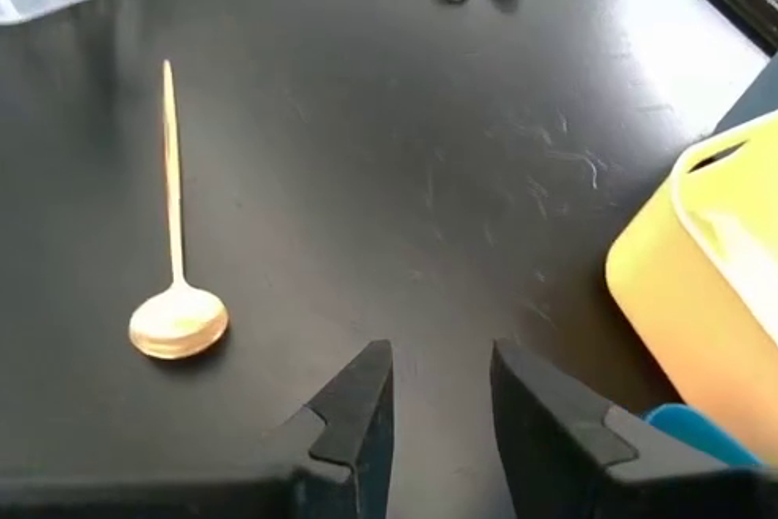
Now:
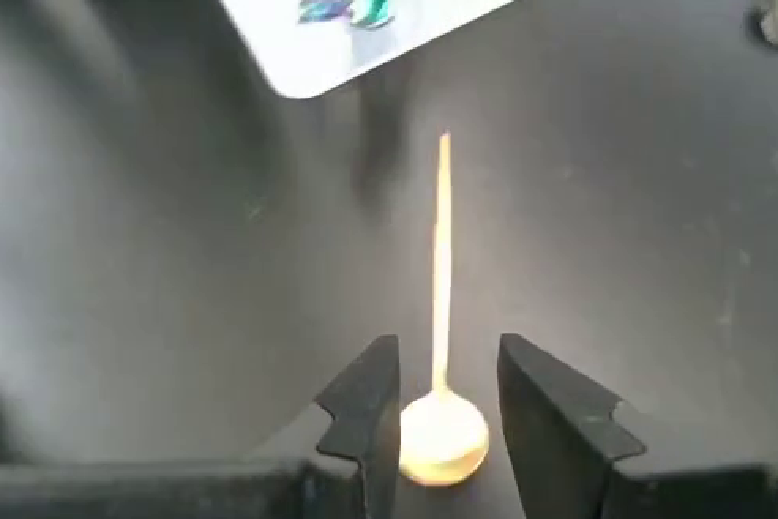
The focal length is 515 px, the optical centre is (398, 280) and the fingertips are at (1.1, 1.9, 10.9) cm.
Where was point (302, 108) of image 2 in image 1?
[5, 42]
